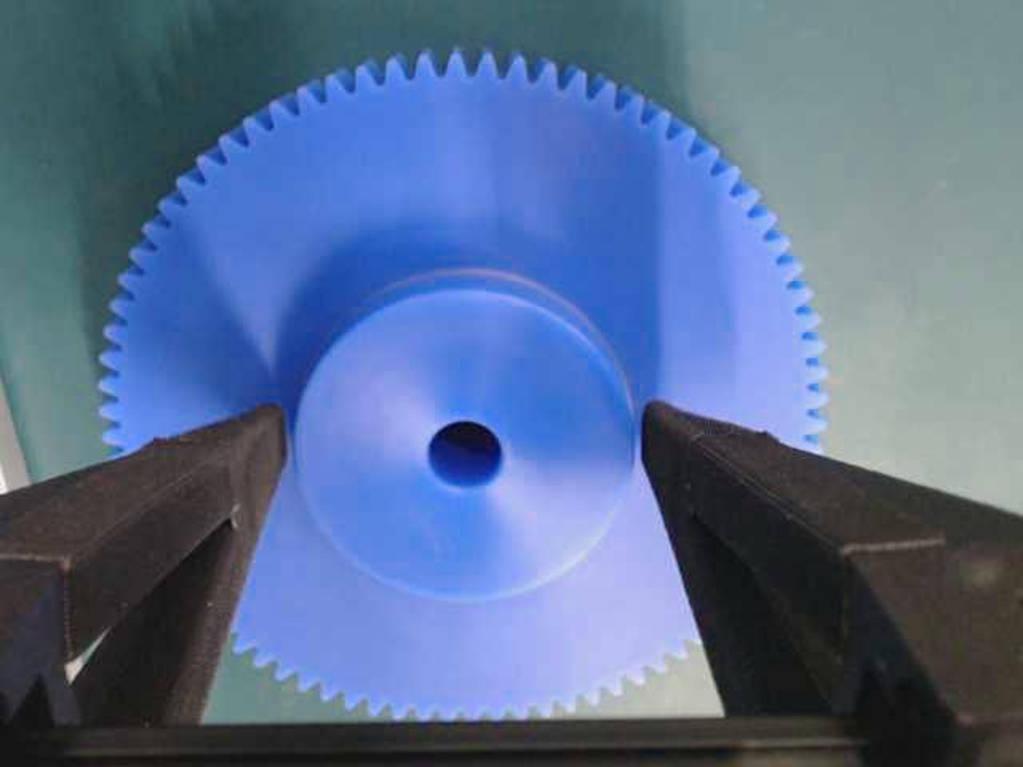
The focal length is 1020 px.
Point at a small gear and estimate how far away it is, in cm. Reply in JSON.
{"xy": [465, 385], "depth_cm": 16.9}
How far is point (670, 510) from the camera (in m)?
0.150
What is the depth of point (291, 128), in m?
0.163
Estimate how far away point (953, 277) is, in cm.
18.8
